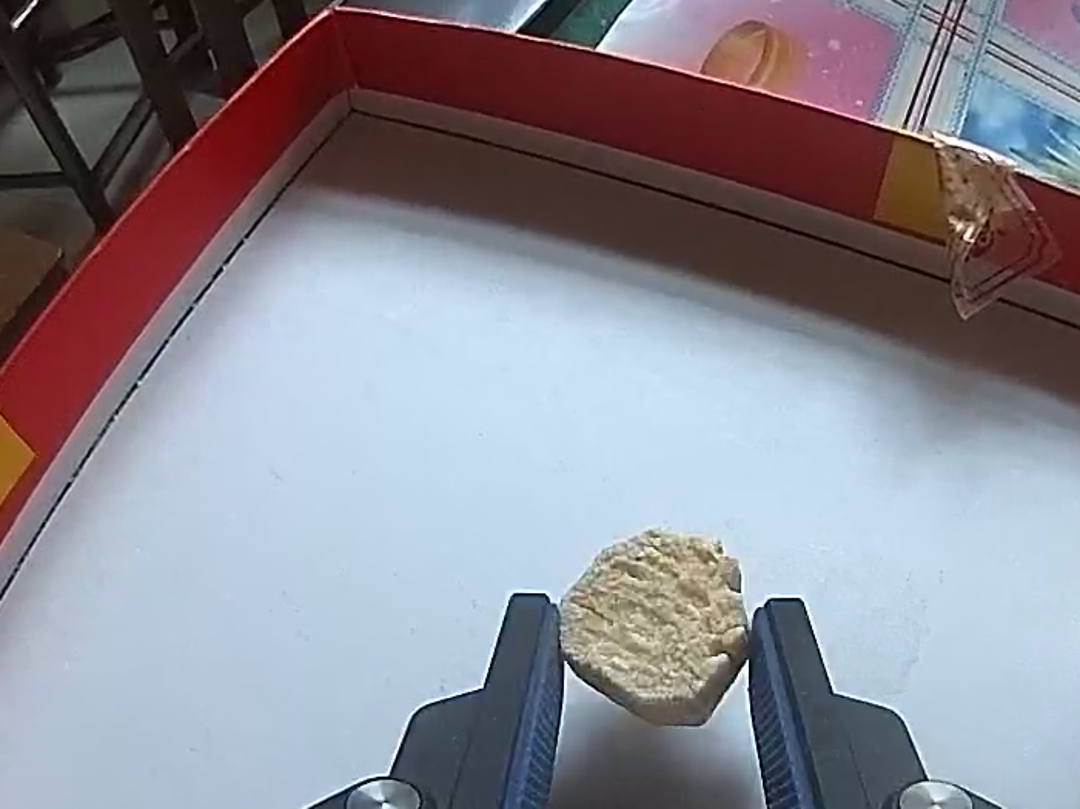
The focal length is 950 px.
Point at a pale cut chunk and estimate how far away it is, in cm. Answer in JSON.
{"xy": [649, 618], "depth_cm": 11.7}
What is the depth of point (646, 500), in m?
0.156
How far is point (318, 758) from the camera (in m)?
0.129
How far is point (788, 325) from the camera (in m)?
0.177
